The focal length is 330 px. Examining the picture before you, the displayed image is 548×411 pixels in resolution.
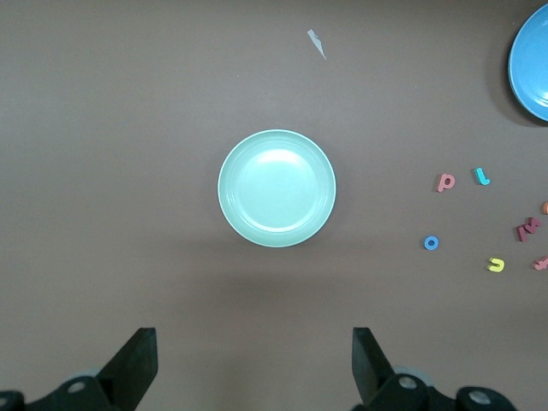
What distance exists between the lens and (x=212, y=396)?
2.070 ft

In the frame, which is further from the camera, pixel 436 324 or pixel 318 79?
pixel 436 324

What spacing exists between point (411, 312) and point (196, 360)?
16.18 inches

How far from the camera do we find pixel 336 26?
21.57 inches

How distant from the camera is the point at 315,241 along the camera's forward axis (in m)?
0.59

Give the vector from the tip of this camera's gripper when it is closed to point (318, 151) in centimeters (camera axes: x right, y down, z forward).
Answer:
(8.0, -15.8, 38.2)

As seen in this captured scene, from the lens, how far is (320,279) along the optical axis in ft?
1.97

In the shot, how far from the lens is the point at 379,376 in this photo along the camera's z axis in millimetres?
114

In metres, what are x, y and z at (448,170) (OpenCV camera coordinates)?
(0.300, -0.067, 0.577)

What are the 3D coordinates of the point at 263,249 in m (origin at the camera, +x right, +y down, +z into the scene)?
(-0.024, 0.072, 0.595)

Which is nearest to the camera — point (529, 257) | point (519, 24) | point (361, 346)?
point (361, 346)

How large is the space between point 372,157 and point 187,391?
55.5 centimetres

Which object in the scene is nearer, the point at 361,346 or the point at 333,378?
the point at 361,346

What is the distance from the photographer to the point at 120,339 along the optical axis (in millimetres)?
617

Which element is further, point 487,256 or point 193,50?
point 487,256

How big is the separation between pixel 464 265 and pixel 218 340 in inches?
18.55

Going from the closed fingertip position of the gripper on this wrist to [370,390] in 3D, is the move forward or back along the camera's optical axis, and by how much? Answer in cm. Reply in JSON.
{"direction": "back", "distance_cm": 4.2}

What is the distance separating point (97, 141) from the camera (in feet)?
1.88

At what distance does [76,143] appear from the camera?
572mm

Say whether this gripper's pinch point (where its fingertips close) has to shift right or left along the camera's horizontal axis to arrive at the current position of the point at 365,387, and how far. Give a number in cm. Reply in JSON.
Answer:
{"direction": "right", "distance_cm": 4.4}

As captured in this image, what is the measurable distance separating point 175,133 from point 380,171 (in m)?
0.36

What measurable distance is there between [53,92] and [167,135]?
0.676 ft

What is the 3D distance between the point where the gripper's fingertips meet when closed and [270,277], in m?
0.44

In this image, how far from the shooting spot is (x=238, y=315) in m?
0.61

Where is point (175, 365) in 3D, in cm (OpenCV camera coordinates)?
(-19.2, 29.5, 62.3)

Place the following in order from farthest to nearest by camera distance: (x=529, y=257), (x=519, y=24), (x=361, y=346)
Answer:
(x=529, y=257), (x=519, y=24), (x=361, y=346)

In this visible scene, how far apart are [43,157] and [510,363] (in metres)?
0.93
